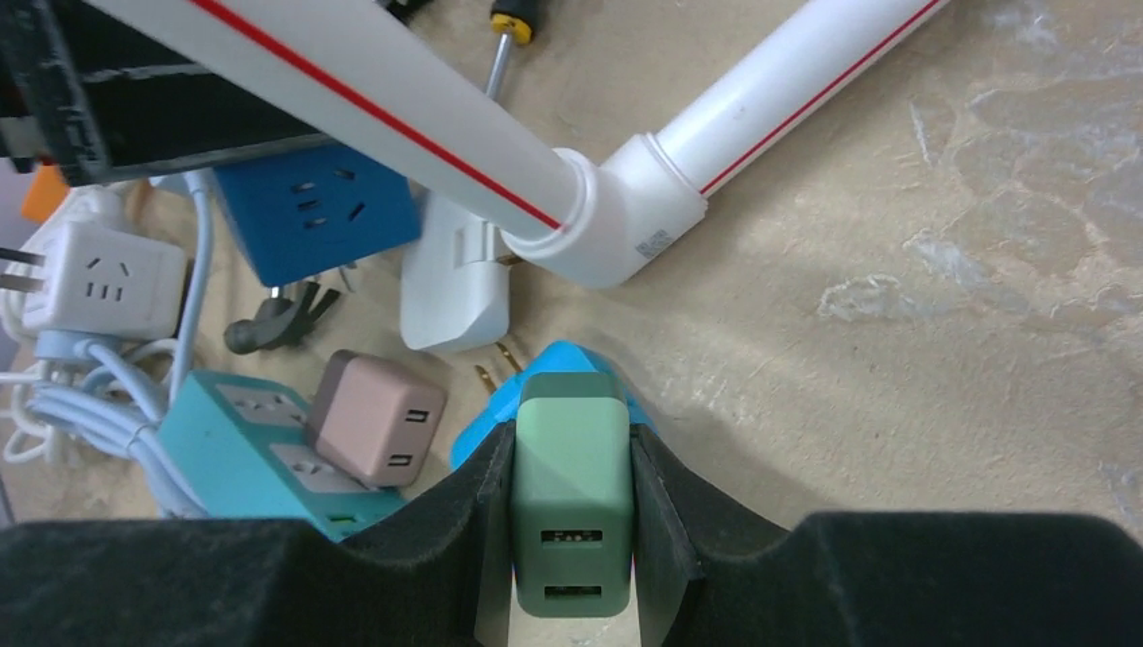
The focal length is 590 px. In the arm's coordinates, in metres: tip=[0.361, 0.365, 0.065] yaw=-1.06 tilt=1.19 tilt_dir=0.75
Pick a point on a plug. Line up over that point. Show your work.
Plug: pixel (572, 506)
Going straight down, the gripper lands at: (647, 452)
Gap right in the image ≈ 0.018 m, after correcting for the viewing angle (in raw pixels, the point is left of the landing spot)
Gap up in the image ≈ -0.018 m
Image right, in the arm's axes = (cos(yaw), sin(yaw)) = (cos(-1.06), sin(-1.06)) = (0.489, -0.872)
Image up, in the arm's axes = (-sin(yaw), cos(yaw)) = (0.872, 0.489)
Move = gap right × image right + gap up × image up = 0.018 × (0.489, -0.872) + (-0.018) × (0.872, 0.489) = (-0.007, -0.024) m
Target = tip + move = (0.361, 0.365) + (-0.007, -0.024) = (0.354, 0.341) m
Distance to move = √((-0.007)² + (-0.024)²) = 0.025 m
Lined up to begin with (within 0.02 m)? 0.025 ≥ 0.02, so no
